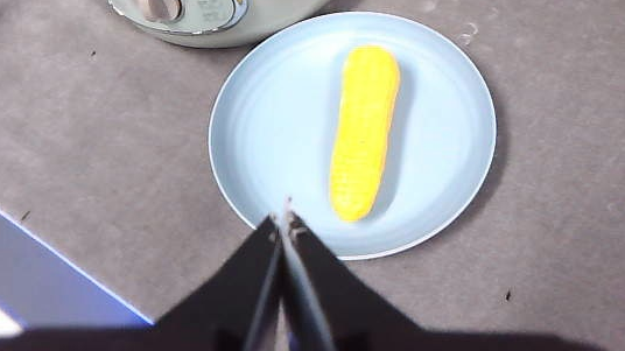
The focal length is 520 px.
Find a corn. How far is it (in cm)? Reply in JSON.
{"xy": [363, 131], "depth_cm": 34.8}
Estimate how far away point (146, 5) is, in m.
0.379
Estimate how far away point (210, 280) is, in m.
0.094
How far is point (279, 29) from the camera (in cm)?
42.2
